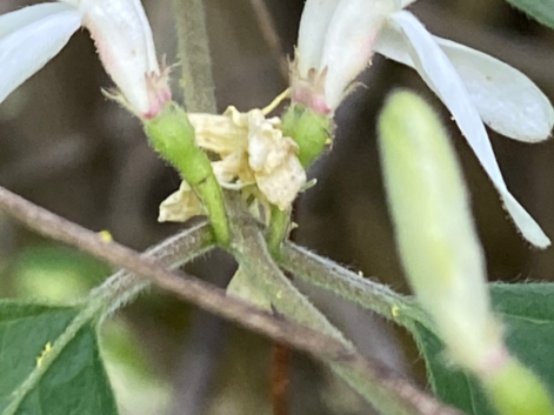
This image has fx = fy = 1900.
Prompt: Is the pale green bud at column 438, row 232 located more distant from the camera compared to pixel column 535, row 301? Format: JSON
Response: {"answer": false}

Prompt: Depth-wise, which is further back, pixel column 415, row 176 or pixel column 212, row 161? Format: JSON
Response: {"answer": "pixel column 212, row 161"}

Prompt: How far does the brown twig at column 181, row 286 lie from the point of view of this shot, in cm? Format: JSON
Response: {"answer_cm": 10.4}

Prompt: What's the depth to pixel column 218, row 227, in cm? Format: JSON
Response: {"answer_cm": 12.0}

Prompt: How far is pixel column 535, row 301 located from the brown twig at column 181, row 286, in cm? Format: JSON
Response: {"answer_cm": 3.4}

